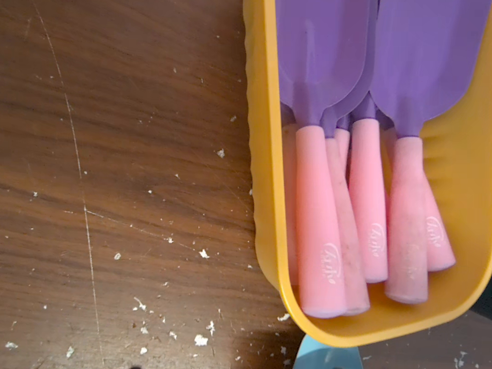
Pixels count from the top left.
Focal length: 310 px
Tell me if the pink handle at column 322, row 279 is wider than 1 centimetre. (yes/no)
Yes
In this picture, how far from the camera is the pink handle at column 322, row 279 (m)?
It's about 0.179 metres away.
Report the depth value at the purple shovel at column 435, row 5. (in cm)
I'd say 20.8 centimetres.
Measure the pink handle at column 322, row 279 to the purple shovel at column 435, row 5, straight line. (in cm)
Just about 18.7 centimetres.
